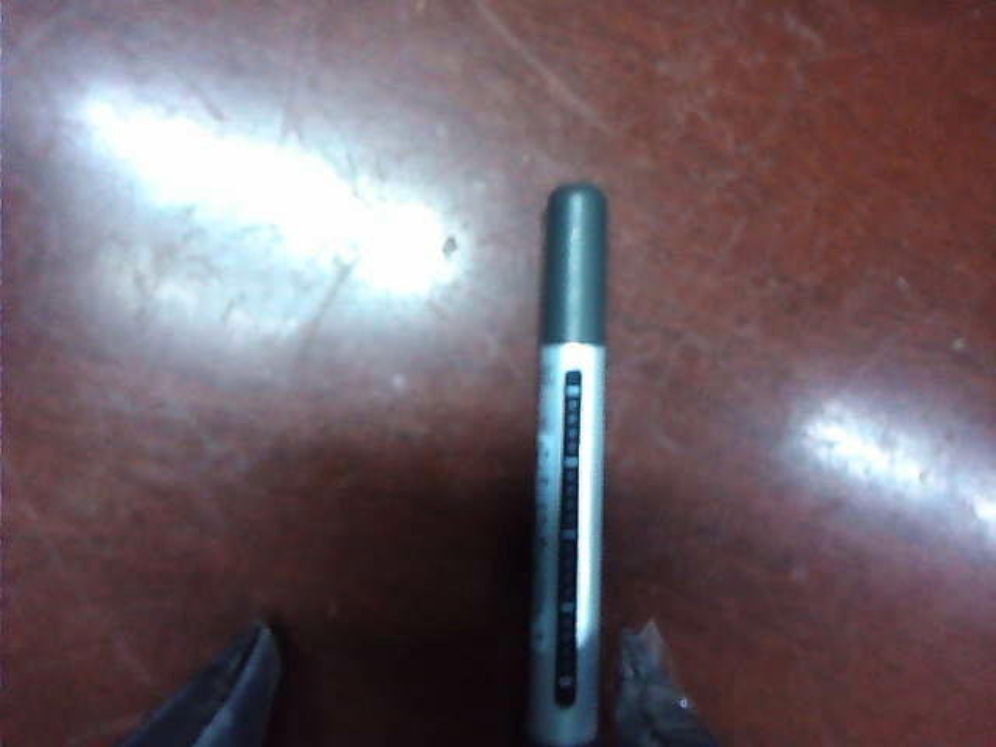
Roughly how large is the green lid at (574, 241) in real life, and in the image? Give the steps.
Real span ≈ 2.3 cm
Edges: (573, 342), (575, 184)
Span in the image = √((575 - 573)² + (342 - 184)²) = 158 px
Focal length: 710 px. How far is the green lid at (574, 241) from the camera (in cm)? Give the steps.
Distance = focal length × real span / span in the image = 710 × 2.3 / 158 = 10.3 cm
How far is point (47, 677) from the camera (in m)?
0.100
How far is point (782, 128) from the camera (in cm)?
11.4
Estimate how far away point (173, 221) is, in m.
0.102
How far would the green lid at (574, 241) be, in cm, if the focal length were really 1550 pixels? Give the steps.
Distance = focal length × real span / span in the image = 1550 × 2.3 / 158 = 22.6 cm
